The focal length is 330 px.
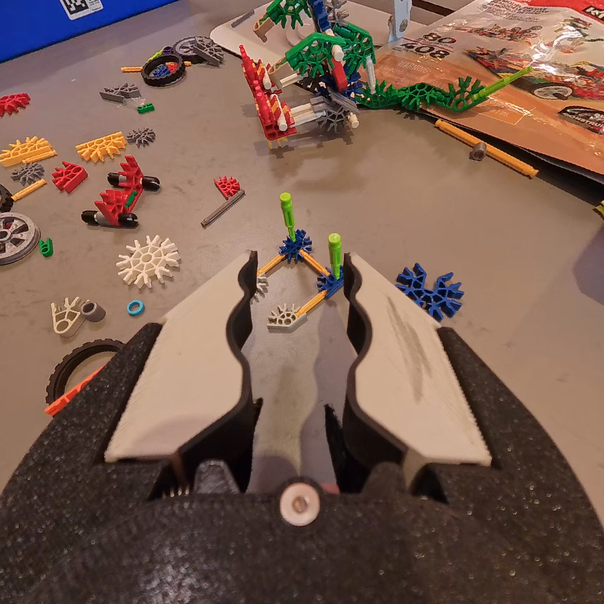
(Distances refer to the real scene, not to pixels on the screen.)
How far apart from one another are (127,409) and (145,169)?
9.62 inches

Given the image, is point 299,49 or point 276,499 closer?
point 276,499

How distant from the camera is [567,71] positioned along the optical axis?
28.7 cm

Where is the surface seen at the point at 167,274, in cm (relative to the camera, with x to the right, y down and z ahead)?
(-8.4, -1.7, 20.8)

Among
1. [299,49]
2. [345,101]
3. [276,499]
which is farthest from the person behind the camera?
[345,101]

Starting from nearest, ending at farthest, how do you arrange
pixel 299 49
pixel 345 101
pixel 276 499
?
pixel 276 499
pixel 299 49
pixel 345 101

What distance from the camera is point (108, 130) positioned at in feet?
0.944

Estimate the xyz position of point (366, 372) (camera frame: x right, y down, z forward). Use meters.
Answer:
(0.015, 0.017, 0.080)

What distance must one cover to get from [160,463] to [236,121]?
0.970 feet

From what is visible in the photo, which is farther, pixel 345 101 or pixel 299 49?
pixel 345 101

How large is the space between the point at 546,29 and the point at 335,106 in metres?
0.264

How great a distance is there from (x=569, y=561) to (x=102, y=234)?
0.265 meters

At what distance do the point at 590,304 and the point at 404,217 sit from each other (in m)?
0.116

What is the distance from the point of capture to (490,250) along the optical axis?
0.208m

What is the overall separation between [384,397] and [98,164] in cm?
29.5

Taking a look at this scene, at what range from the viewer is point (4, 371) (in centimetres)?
18.3

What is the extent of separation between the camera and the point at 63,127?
0.959 ft

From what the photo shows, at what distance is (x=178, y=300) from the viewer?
7.89 inches

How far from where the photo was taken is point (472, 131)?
0.252 m

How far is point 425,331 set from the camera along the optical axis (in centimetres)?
9.2

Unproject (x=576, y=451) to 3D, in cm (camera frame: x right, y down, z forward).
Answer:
(12.3, 6.7, 15.2)

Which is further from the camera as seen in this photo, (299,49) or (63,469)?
(299,49)

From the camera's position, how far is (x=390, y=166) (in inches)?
9.85
